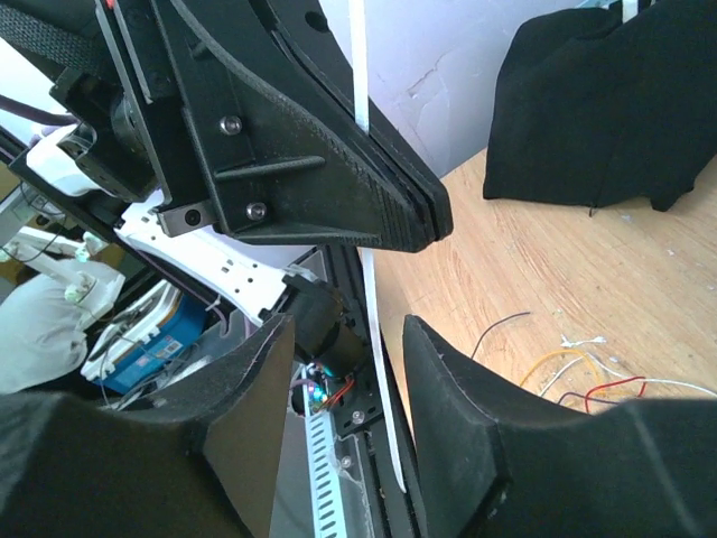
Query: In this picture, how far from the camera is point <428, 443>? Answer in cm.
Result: 9.8
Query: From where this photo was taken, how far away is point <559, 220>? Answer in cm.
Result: 52.7
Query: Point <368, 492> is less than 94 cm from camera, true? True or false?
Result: True.
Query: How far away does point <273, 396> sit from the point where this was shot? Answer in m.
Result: 0.114
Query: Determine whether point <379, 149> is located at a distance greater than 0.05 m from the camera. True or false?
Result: True.
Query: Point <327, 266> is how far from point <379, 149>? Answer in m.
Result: 0.668
